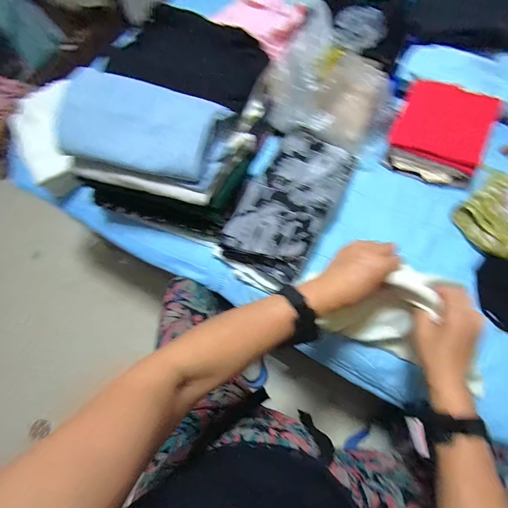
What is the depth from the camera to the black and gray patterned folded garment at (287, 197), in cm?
59.2
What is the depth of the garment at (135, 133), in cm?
50.0
